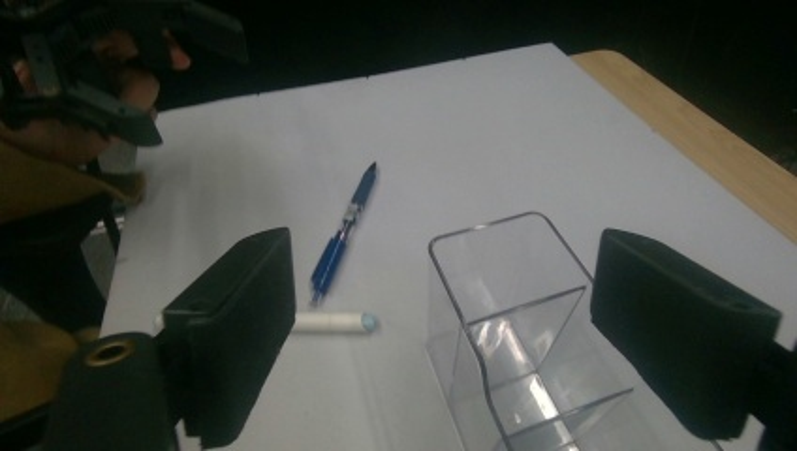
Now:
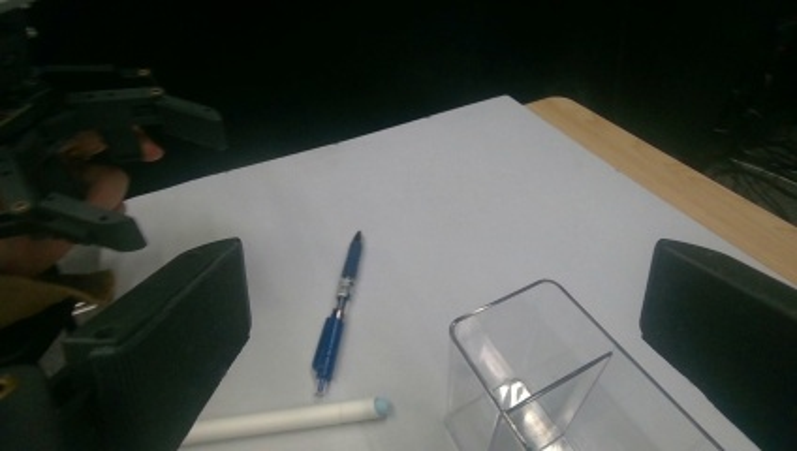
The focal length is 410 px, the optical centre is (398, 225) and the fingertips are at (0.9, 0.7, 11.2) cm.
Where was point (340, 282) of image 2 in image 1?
[349, 207]
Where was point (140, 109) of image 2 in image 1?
[169, 14]
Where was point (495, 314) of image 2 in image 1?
[478, 240]
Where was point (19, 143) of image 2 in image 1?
[54, 33]
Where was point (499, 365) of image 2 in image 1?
[478, 290]
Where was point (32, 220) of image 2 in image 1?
[61, 106]
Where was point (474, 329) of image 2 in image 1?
[454, 251]
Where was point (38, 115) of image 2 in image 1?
[74, 8]
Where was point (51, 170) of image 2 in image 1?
[85, 64]
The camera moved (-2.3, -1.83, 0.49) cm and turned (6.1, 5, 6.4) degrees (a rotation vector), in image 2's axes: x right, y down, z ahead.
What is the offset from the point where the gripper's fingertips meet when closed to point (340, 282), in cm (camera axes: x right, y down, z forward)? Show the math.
Same point in image 1: (349, 207)
Lens distortion: small
Without the rotation = (349, 207) rotated by (-6.1, -5, -6.4) degrees = (313, 258)
Shift in x = 313 - 340 = -27 px
Pixels from centre = 313 - 398 = -85 px
Depth = (focal length × move right - pixels from centre × move ahead) / shift = (410 × (-2.3) - (-85) × 0.49) / (-27) = (-943 - (-41.65)) / (-27) = -901.35 / (-27) = 33.4 cm
Right of the camera = (x - centre x) × depth / focal length = (340 - 398) × 33.4 / 410 = -4.7 cm
Down from the camera = (y - centre y) × depth / focal length = (282 - 225) × 33.4 / 410 = 4.6 cm
From the fingertips = (right, down, depth) - fingertips = (-4.7, 4.6, 33.4) - (0.9, 0.7, 11.2) = (-5.6, 3.9, 22.2) cm
Would closing now pinch that exact spot? no
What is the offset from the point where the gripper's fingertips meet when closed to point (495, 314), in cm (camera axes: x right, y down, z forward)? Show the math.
Same point in image 1: (478, 240)
Lens distortion: small
Without the rotation = (478, 240) rotated by (-6.1, -5, -6.4) degrees = (446, 276)
Shift in x = 446 - 495 = -49 px
Pixels from centre = 446 - 398 = 48 px
Depth = (focal length × move right - pixels from centre × move ahead) / shift = (410 × (-2.3) - 48 × 0.49) / (-49) = (-943 - 23.52) / (-49) = -966.52 / (-49) = 19.7 cm
Right of the camera = (x - centre x) × depth / focal length = (495 - 398) × 19.7 / 410 = 4.7 cm
Down from the camera = (y - centre y) × depth / focal length = (314 - 225) × 19.7 / 410 = 4.3 cm
From the fingertips = (right, down, depth) - fingertips = (4.7, 4.3, 19.7) - (0.9, 0.7, 11.2) = (3.8, 3.6, 8.5) cm
Would closing now pinch that exact spot? no
